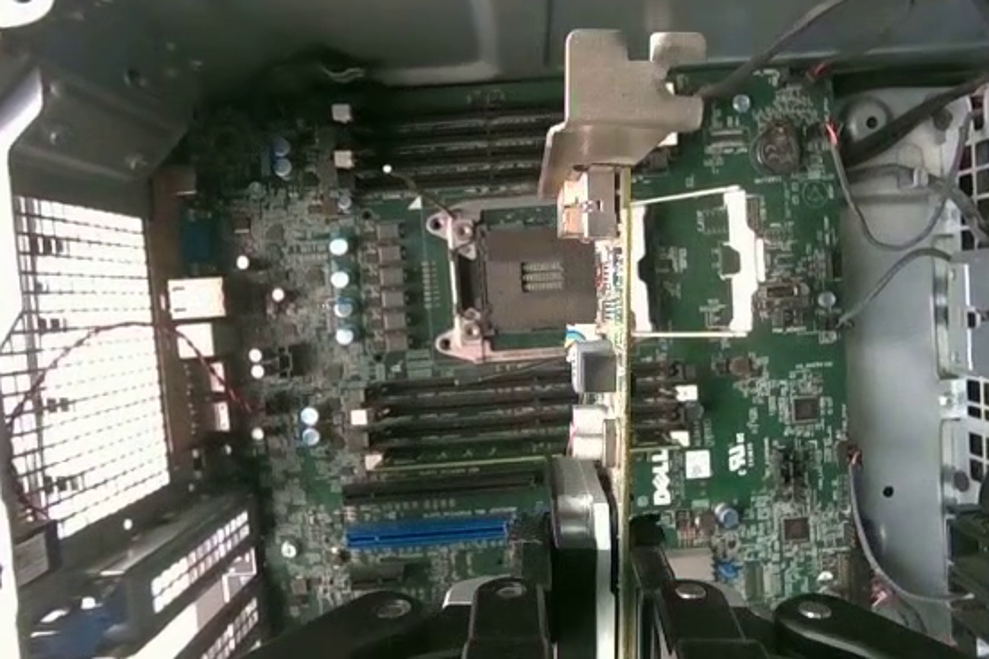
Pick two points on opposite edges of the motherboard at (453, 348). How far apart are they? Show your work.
Physical span ≈ 28.9 cm
Edge pixels: (225, 356), (839, 335)
Span in pixels = √((839 - 225)² + (356 - 335)²) = 614 px
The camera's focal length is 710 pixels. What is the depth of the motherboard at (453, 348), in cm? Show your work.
Distance = focal length · physical span / span in pixels = 710 · 28.9 / 614 = 33.4 cm
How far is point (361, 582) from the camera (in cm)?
33.2
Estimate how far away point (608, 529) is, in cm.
13.6
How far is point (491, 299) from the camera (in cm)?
32.8
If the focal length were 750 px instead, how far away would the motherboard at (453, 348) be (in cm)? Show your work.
Distance = focal length · physical span / span in pixels = 750 · 28.9 / 614 = 35.3 cm
